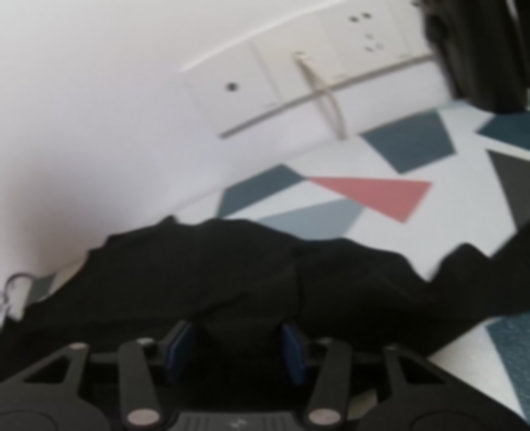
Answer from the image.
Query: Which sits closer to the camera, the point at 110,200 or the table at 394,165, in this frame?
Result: The table at 394,165
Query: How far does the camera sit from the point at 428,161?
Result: About 24.5 cm
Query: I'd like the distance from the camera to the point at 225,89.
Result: About 32.6 cm
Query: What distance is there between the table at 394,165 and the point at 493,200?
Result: About 10.3 cm
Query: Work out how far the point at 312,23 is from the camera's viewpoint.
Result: About 29.0 cm
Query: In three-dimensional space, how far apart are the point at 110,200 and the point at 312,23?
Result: About 33.6 cm
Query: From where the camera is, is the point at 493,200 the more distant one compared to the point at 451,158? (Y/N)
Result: N
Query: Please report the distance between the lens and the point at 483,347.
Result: About 11.0 cm
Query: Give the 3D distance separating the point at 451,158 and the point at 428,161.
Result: About 2.1 cm
